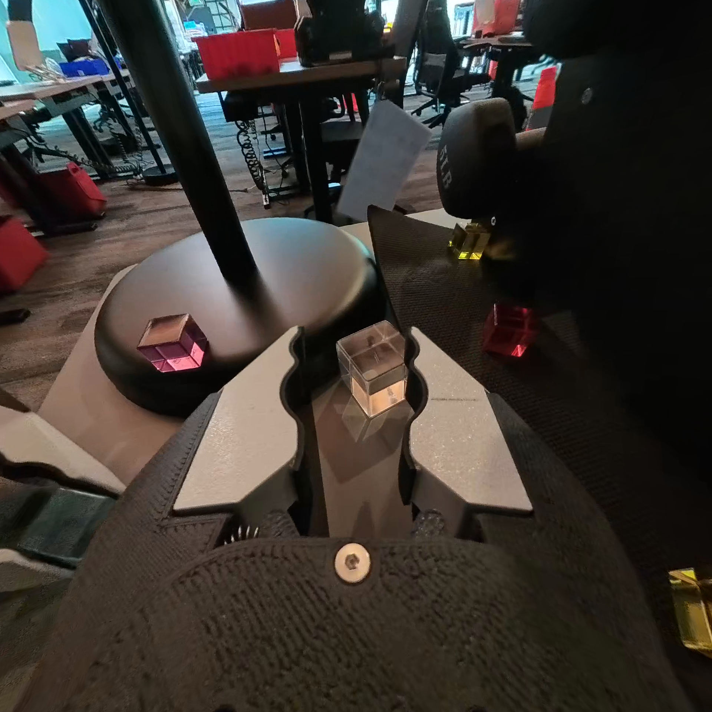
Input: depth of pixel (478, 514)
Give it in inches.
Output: 2.4 in
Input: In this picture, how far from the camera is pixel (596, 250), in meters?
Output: 0.177 m
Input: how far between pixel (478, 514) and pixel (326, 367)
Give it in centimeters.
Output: 15.5 cm
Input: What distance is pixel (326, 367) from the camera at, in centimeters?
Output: 20.8 cm
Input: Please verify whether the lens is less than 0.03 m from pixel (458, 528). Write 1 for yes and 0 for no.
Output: 0
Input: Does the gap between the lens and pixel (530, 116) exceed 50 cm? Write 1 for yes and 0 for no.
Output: 1
